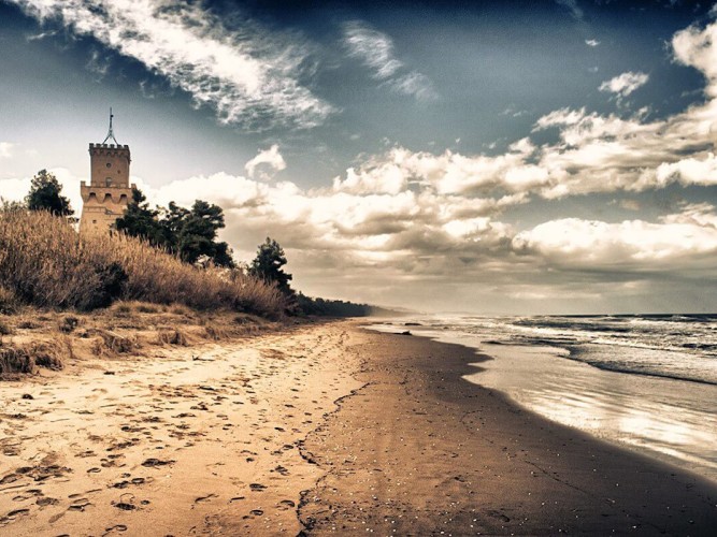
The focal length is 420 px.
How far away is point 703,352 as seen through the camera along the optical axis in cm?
1839

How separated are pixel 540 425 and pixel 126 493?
5541 mm

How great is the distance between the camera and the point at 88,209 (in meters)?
77.9

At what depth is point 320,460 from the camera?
14.8 feet

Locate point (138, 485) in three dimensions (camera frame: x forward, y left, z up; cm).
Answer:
(351, 186, -184)

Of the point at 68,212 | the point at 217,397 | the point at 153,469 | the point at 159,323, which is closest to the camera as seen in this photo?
the point at 153,469

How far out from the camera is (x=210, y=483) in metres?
3.70

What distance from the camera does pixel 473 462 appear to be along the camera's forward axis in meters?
4.61

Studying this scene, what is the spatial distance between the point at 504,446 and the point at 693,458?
215 centimetres

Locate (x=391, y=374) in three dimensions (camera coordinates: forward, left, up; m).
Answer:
(11.19, -0.89, -2.85)

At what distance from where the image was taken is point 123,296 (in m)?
16.7

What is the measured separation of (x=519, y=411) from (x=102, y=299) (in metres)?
14.6

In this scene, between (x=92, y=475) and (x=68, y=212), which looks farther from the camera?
(x=68, y=212)

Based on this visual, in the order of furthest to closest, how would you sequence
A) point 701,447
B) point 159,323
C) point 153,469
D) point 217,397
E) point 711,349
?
point 711,349 > point 159,323 > point 217,397 > point 701,447 > point 153,469

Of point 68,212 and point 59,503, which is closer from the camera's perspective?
point 59,503

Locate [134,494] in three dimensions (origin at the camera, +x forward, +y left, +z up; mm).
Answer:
(3360, 1803, -1827)

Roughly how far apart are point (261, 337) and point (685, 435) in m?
15.7

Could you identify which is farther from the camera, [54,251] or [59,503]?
[54,251]

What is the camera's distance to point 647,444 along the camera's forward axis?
215 inches

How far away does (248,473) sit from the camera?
4025mm

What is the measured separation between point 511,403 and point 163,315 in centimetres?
1297

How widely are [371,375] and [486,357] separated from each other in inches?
281

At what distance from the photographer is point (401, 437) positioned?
5.45 metres
